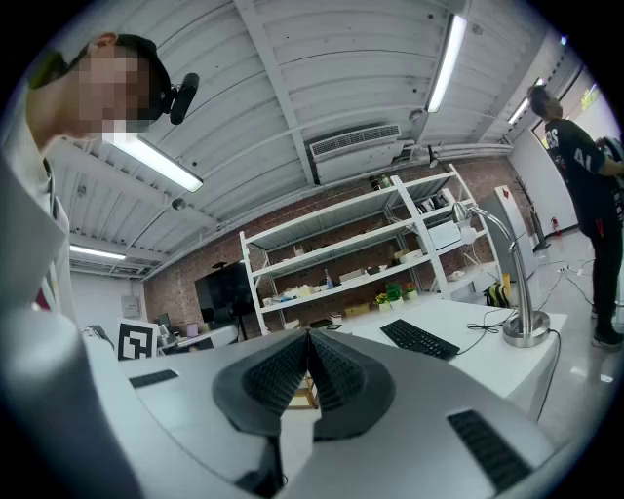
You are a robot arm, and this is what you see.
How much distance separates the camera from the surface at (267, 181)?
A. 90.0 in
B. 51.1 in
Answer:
A. 90.0 in
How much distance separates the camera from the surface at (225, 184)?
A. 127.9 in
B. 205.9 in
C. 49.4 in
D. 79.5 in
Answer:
D. 79.5 in
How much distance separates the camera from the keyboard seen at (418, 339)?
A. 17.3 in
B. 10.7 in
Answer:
A. 17.3 in
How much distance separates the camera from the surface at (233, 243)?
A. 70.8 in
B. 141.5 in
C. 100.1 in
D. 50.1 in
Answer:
C. 100.1 in
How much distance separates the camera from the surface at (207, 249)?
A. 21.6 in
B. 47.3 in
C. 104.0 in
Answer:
C. 104.0 in
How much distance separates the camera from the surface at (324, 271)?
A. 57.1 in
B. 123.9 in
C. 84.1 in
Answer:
C. 84.1 in
